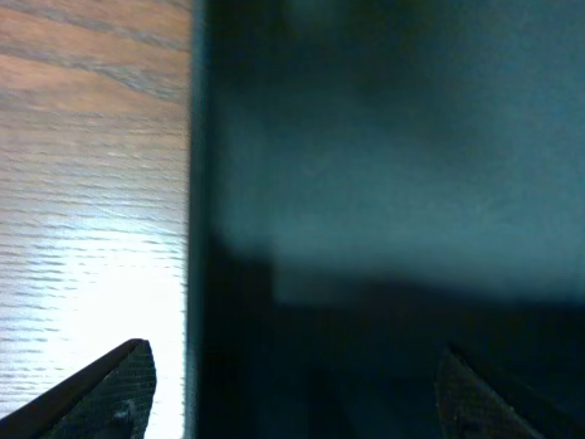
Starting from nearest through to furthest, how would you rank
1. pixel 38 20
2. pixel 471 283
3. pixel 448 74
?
1. pixel 38 20
2. pixel 448 74
3. pixel 471 283

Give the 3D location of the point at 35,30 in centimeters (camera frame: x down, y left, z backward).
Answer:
(-6.7, 9.1, -14.3)

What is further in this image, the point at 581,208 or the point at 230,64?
the point at 581,208

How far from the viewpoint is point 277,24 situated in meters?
0.152

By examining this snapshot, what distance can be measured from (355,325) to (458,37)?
128 mm

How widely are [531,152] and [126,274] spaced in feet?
0.590

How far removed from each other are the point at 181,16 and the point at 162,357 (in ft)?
0.448

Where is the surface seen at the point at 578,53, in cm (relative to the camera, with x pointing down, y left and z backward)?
(-7.1, -12.1, -17.2)

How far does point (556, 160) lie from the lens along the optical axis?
0.591 ft

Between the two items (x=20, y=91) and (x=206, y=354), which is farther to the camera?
(x=206, y=354)

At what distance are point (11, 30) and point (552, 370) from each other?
0.903ft

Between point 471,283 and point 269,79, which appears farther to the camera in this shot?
point 471,283

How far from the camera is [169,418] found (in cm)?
18.1

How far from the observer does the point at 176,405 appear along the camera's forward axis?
0.591 feet

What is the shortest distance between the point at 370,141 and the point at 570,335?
143 millimetres

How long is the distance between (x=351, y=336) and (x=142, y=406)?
10.8 centimetres

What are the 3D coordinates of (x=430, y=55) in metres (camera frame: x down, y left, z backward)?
(-0.066, -0.055, -0.163)

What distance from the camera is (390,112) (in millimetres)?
165

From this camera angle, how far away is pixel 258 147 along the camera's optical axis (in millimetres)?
160

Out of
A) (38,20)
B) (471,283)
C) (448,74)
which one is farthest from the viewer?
(471,283)

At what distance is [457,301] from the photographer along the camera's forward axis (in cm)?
18.7

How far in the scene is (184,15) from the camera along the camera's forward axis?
0.487 ft

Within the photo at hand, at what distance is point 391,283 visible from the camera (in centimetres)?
18.1
